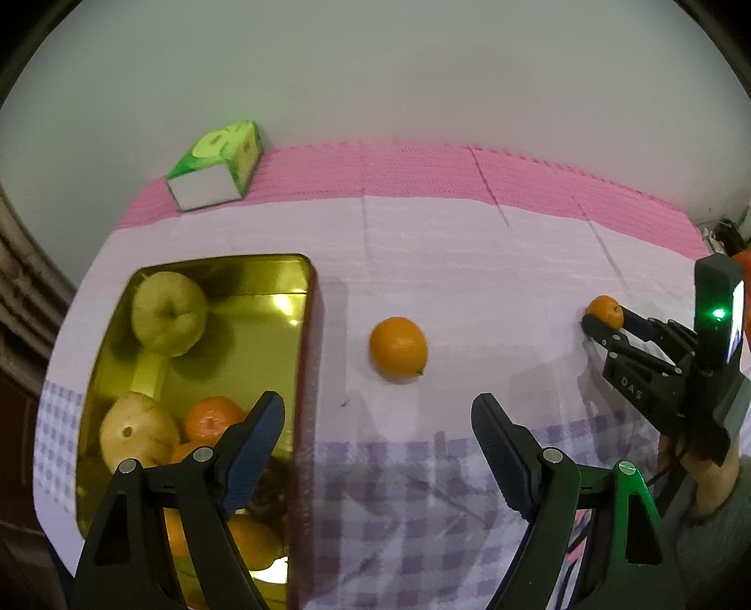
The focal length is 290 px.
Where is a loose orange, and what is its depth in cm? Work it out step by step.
Pixel: (398, 346)
Endpoints: (388, 318), (407, 380)
Apparent span = sqrt((407 - 388)^2 + (380 - 318)^2) = 65 px
Real span ≈ 4.1 cm
Distance = focal length * real span / apparent span = 290 * 4.1 / 65 = 18.3 cm
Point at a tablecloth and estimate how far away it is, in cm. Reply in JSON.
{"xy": [470, 263], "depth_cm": 24.7}
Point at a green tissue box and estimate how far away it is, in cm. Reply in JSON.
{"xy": [217, 167], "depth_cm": 25.9}
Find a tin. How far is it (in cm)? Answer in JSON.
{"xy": [305, 357], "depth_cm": 15.1}
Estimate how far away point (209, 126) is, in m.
0.311
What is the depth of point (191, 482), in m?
0.056
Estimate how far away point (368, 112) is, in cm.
32.8
